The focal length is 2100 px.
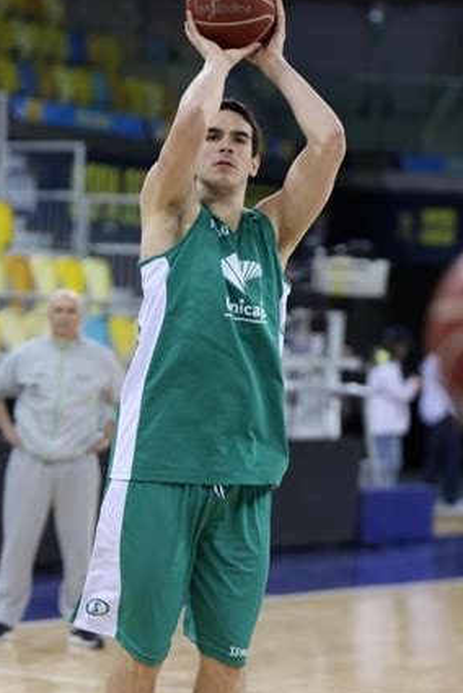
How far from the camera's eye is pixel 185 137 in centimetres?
521

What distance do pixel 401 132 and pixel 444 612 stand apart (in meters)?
11.5

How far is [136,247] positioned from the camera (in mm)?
18301

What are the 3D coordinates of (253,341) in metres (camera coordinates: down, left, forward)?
(-0.01, -0.06, 5.37)

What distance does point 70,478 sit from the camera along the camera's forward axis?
11032mm

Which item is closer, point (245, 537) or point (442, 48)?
point (245, 537)

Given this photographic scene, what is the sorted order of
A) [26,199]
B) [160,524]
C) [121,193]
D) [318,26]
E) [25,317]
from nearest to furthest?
[160,524] < [25,317] < [26,199] < [121,193] < [318,26]

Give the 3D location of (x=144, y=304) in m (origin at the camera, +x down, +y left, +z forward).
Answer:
(-0.11, 0.22, 5.34)

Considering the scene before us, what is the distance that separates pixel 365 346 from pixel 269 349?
73.2ft

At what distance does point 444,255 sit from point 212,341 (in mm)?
20285

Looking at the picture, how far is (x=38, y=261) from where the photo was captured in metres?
16.2

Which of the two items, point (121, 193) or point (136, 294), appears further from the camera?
point (121, 193)

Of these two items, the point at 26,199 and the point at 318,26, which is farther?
the point at 318,26

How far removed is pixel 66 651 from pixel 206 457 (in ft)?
18.8

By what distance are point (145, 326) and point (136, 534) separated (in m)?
0.52

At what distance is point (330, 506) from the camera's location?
16.6 metres

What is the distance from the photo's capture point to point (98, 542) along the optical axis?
5.36 metres

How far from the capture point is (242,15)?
5.31 meters

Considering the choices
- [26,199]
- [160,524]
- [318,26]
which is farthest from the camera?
[318,26]

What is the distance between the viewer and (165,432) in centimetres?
527

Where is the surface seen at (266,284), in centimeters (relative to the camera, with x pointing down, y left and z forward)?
(-16, -9, 543)

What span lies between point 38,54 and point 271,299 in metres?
17.4

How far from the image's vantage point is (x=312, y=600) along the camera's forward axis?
1338 cm
